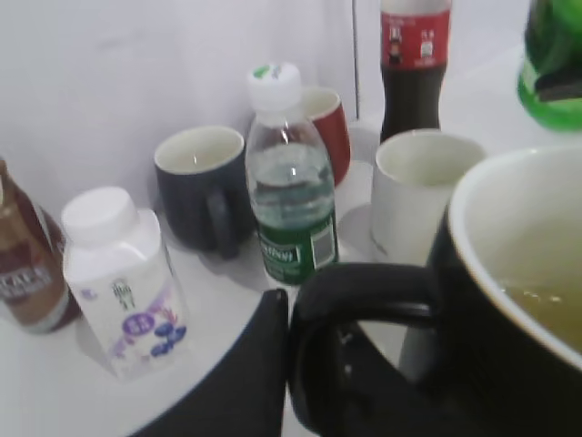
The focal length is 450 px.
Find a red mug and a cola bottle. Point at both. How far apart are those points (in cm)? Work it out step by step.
Red mug: pixel (328, 128), depth ~ 42.7 cm
Cola bottle: pixel (415, 69), depth ~ 40.8 cm
Difference in the image plane ~ 9.2 cm
Depth difference = 42.7 - 40.8 = 1.9 cm
Distance = sqrt(difference in the image plane**2 + depth difference**2) = sqrt(9.2**2 + 1.9**2) = 9.4 cm
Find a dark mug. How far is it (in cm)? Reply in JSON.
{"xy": [195, 177], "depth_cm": 35.4}
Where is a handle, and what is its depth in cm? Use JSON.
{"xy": [363, 290], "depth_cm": 8.5}
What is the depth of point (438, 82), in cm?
42.6
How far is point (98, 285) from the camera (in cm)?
25.8
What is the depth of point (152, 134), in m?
0.433
